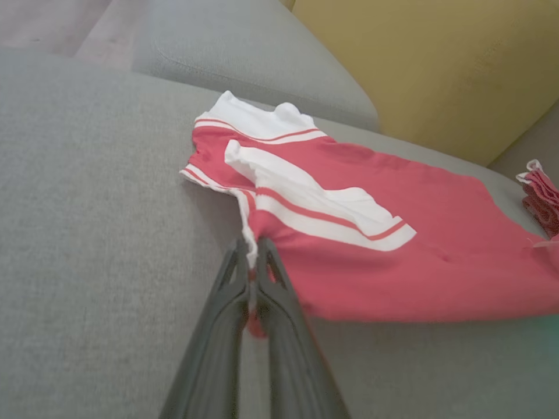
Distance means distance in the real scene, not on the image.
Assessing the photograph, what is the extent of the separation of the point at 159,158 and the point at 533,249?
0.387 metres

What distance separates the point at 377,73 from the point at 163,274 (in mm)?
841

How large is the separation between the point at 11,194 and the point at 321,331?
21.7 cm

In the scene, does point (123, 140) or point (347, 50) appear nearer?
point (123, 140)

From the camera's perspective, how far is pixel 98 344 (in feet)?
0.425

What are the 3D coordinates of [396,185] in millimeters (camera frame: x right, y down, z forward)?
(132, -27, 338)

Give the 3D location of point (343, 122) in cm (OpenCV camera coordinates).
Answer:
(14.2, -19.5, 66.1)

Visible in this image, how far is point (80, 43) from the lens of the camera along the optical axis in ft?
3.604

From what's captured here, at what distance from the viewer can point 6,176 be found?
0.167 m

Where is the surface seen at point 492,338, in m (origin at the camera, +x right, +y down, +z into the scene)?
(0.180, 0.110, 0.247)

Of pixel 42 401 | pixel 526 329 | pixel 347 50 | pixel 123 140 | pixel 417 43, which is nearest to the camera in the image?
pixel 42 401

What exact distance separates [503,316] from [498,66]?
575mm

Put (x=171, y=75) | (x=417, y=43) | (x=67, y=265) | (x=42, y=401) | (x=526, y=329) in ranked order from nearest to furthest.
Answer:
(x=42, y=401)
(x=67, y=265)
(x=526, y=329)
(x=171, y=75)
(x=417, y=43)

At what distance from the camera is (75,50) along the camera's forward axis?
1.046 metres

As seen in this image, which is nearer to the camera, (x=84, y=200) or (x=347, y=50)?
(x=84, y=200)

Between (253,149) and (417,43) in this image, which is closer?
(253,149)

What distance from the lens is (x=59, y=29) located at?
111.0cm

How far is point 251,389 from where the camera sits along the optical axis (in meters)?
0.147

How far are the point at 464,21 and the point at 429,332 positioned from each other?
0.676m

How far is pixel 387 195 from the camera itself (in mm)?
307

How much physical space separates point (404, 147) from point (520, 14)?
0.368m

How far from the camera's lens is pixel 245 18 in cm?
73.6

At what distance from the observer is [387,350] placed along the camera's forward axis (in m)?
0.197
